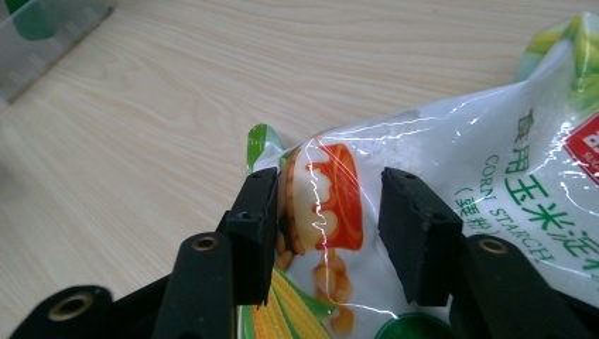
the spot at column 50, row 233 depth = 21 cm.
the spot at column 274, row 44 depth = 24 cm.
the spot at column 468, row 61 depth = 18 cm.
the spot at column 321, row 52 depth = 22 cm.
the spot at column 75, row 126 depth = 26 cm.
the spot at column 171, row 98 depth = 24 cm.
